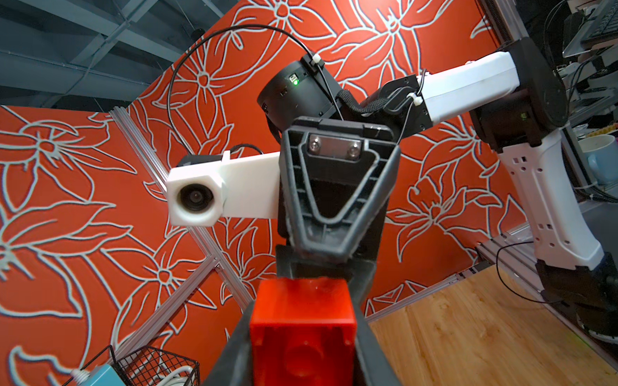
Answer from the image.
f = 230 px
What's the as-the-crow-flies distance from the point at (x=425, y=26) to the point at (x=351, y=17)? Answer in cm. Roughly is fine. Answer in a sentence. The point at (x=425, y=26) and the point at (x=351, y=17) sit about 18 cm from each other.
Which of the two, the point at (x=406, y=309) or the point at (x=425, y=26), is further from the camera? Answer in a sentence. As for the point at (x=406, y=309) and the point at (x=425, y=26), the farther away is the point at (x=406, y=309).
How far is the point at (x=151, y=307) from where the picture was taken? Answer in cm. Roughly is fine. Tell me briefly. The depth of the point at (x=151, y=307) is 55 cm.
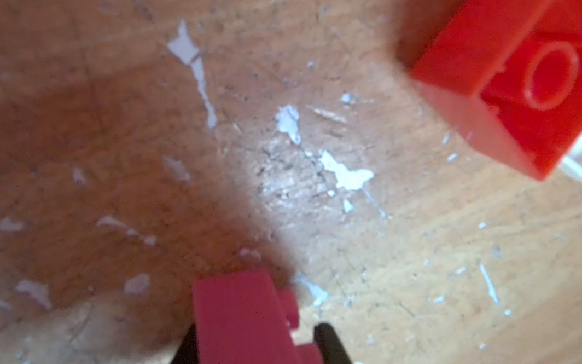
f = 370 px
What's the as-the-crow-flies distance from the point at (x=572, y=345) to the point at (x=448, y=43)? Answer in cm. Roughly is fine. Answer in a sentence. The point at (x=572, y=345) and the point at (x=448, y=43) sit about 15 cm from each other.
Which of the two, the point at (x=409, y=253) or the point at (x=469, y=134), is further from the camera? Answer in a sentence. As for the point at (x=409, y=253) and the point at (x=469, y=134), the farther away is the point at (x=409, y=253).
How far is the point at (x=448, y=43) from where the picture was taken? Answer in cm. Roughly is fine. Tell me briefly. The depth of the point at (x=448, y=43) is 8 cm.
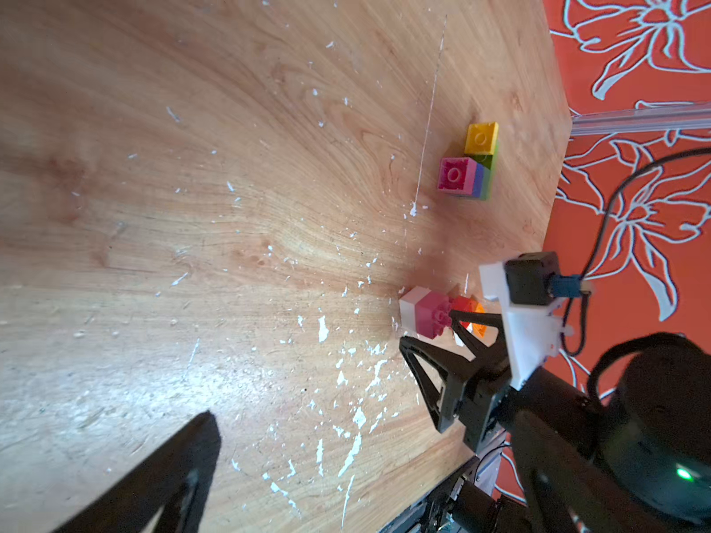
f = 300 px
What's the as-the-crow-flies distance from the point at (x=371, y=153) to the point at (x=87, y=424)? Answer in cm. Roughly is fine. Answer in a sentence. The point at (x=371, y=153) and the point at (x=87, y=424) sit about 23 cm from each other.
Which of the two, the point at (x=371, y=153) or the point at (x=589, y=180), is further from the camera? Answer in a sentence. As for the point at (x=371, y=153) and the point at (x=589, y=180), the farther away is the point at (x=589, y=180).
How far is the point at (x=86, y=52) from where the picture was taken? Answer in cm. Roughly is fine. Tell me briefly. The depth of the point at (x=86, y=52) is 12 cm.
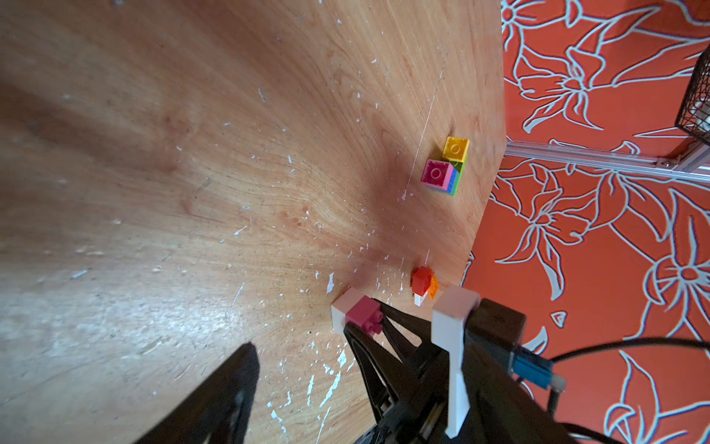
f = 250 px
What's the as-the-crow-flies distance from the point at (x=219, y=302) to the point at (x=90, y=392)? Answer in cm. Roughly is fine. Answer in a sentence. The point at (x=219, y=302) and the point at (x=90, y=392) sit about 6 cm from each other.
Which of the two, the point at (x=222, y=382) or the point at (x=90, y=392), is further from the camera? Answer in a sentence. As for the point at (x=222, y=382) and the point at (x=90, y=392), the farther away is the point at (x=90, y=392).
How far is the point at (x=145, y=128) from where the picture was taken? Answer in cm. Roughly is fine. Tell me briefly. The depth of the point at (x=145, y=128) is 11 cm.
